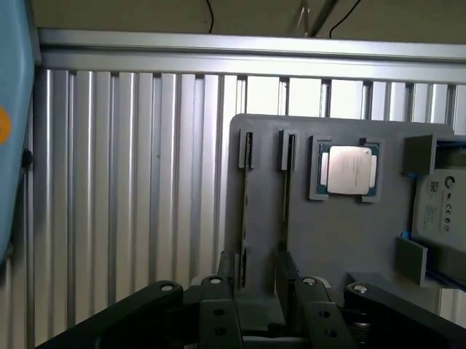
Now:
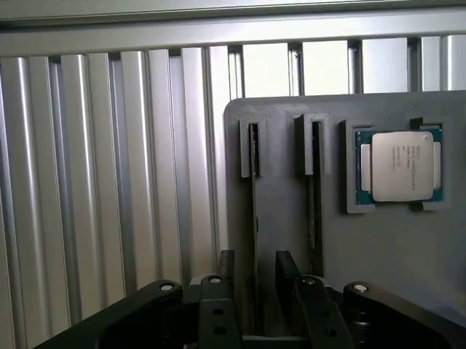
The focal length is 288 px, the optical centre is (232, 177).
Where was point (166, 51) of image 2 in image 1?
[193, 75]
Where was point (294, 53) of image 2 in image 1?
[284, 84]
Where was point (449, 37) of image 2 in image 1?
[392, 83]
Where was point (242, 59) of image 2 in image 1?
[246, 86]
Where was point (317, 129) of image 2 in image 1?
[291, 140]
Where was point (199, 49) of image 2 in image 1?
[217, 76]
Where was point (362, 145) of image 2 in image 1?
[323, 153]
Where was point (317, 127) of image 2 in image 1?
[292, 138]
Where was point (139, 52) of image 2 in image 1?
[174, 75]
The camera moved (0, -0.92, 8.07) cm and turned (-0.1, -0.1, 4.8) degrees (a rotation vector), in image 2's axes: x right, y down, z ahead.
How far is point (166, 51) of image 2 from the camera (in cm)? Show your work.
Match in image 1: (193, 75)
Lens distortion: small
Corrected for the turn = (193, 75) rotated by (0.1, 0.1, -4.8) degrees = (185, 78)
Parallax in y = 78 − 51 = 27 px
Pixels from centre = 78 − 177 = -99 px
Depth = (focal length × move down − pixels from centre × move ahead) / parallax = (288 × (-0.92) − (-99) × 8.07) / 27 = (-264.96 − (-798.93)) / 27 = 533.97 / 27 = 19.8 cm
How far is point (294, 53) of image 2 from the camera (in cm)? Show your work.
Match in image 1: (284, 84)
Lens distortion: small
Corrected for the turn = (284, 84) rotated by (0.1, 0.1, -4.8) degrees = (277, 79)
Parallax in y = 79 − 53 = 26 px
Pixels from centre = 79 − 177 = -98 px
Depth = (focal length × move down − pixels from centre × move ahead) / parallax = (288 × (-0.92) − (-98) × 8.07) / 26 = (-264.96 − (-790.86)) / 26 = 525.9 / 26 = 20.2 cm
